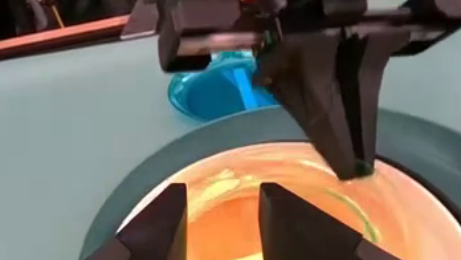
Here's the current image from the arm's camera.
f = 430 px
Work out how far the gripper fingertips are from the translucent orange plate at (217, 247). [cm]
14.7 cm from the fingertips.
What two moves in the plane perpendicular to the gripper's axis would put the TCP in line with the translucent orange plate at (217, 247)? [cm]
Go 1.0 cm right and 9.5 cm down.
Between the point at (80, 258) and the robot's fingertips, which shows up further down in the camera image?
In the camera image, the point at (80, 258) appears further down.
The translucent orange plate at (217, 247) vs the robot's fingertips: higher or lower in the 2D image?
In the 2D image, the translucent orange plate at (217, 247) appears lower than the robot's fingertips.
